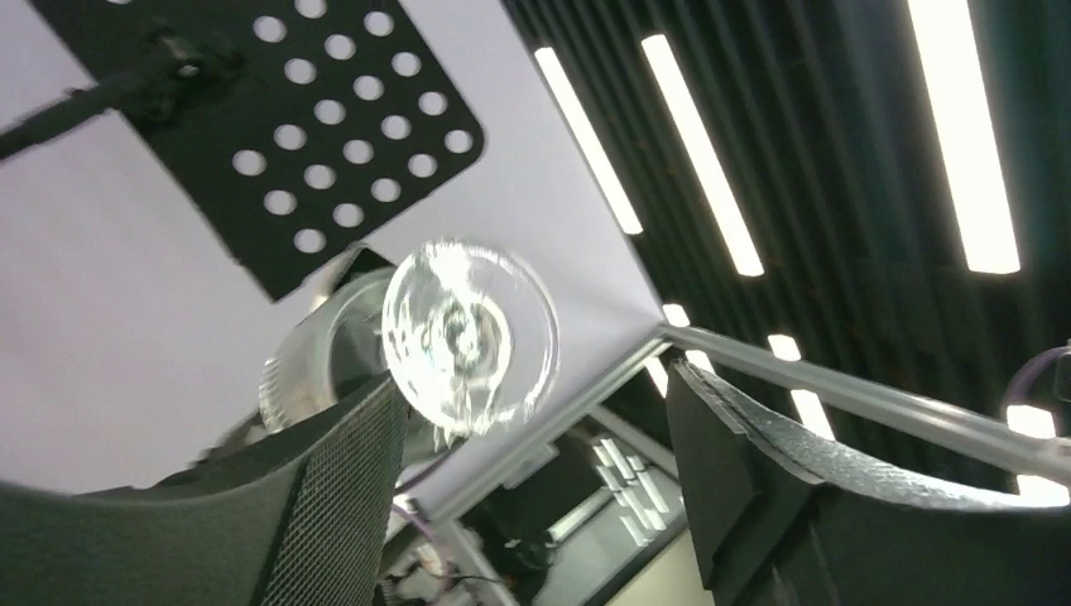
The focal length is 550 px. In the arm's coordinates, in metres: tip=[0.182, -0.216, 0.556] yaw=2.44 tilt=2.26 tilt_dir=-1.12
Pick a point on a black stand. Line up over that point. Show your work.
Black stand: pixel (310, 148)
Spot straight below the gripper: (517, 396)
Error right in the image ~ -0.358 m
Error up in the image ~ 0.268 m
Image right, in the arm's axes = (cos(yaw), sin(yaw)) = (cos(2.44), sin(2.44)) = (-0.764, 0.645)
Image up, in the arm's axes = (-sin(yaw), cos(yaw)) = (-0.645, -0.764)
Move = error right * image right + error up * image up = -0.358 * (-0.764, 0.645) + 0.268 * (-0.645, -0.764) = (0.101, -0.436) m
New position = tip + move = (0.182, -0.216) + (0.101, -0.436) = (0.283, -0.652) m
Length of the move = sqrt(0.101**2 + (-0.436)**2) = 0.448 m
Lined up to begin with (within 0.02 m)? 0.448 >= 0.02, so no
